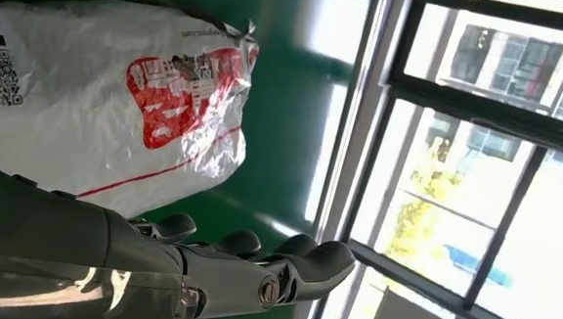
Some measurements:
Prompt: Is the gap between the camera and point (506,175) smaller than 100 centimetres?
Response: no

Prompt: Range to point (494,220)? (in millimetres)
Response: about 3033 millimetres

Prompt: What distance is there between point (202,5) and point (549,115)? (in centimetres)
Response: about 297.9 centimetres

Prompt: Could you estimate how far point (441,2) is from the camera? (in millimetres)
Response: about 2978 millimetres

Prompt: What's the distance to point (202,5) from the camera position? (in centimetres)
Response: about 36.8 centimetres

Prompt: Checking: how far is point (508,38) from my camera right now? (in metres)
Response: about 2.838 metres

